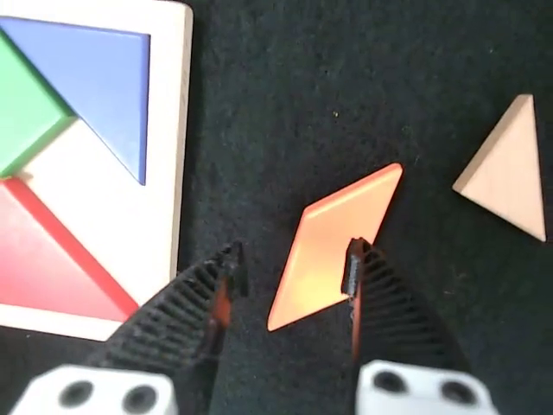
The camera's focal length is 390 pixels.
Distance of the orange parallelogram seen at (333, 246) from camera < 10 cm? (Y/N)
N.

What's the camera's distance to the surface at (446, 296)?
14.8 cm.

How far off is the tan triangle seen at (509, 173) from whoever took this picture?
12.5 cm.

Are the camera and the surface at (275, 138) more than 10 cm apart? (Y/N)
Y.

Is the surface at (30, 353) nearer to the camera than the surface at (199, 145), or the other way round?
The surface at (199, 145).

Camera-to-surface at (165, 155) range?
12.9 cm.

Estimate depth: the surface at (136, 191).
13.8 cm.

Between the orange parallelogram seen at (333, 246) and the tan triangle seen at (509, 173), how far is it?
6.1 cm.

